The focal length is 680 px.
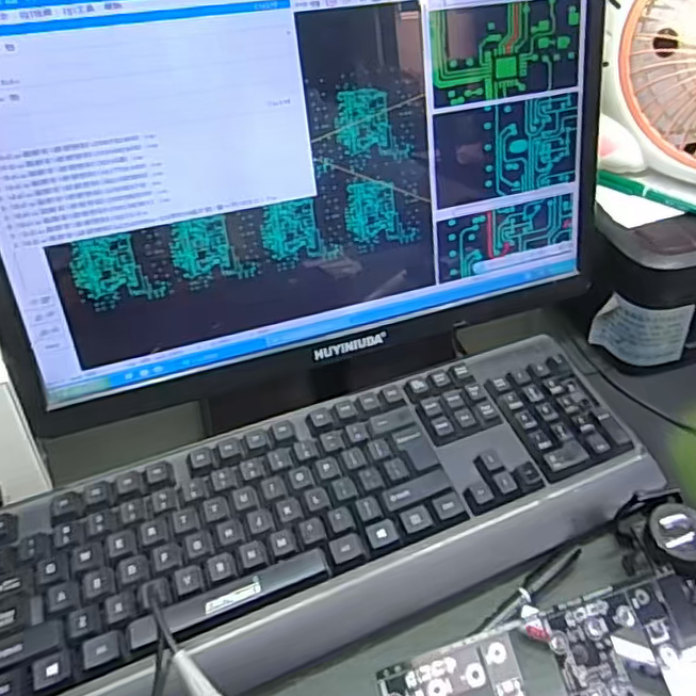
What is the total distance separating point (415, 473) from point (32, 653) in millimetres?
238

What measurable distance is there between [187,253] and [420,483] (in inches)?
8.66

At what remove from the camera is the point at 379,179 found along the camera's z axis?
1.535 ft

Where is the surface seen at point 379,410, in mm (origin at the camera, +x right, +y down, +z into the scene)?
(26, 42, 522)

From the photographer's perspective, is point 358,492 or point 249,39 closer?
point 249,39

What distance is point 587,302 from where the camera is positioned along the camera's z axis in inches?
23.54

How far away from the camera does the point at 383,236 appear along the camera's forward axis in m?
0.49

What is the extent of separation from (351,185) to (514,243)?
149mm

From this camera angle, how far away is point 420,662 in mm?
344

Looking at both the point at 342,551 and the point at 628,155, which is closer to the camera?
the point at 342,551

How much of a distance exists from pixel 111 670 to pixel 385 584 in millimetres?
155

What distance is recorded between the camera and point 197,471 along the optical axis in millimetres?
490

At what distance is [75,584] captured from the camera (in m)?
0.44

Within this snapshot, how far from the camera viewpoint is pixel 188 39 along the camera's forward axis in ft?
1.28

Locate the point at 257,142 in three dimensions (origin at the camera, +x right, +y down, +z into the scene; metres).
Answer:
(-0.058, -0.135, 0.432)

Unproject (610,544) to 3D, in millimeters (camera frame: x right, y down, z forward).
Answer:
(176, 126, 465)

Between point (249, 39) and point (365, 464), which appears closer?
point (249, 39)

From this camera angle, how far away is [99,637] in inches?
16.60

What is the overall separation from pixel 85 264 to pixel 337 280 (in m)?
0.42

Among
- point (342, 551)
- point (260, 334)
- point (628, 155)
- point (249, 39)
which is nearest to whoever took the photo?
point (249, 39)

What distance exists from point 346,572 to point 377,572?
0.062 feet

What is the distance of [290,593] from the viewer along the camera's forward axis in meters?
0.44

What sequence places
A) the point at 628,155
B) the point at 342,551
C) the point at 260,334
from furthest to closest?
the point at 628,155 → the point at 260,334 → the point at 342,551
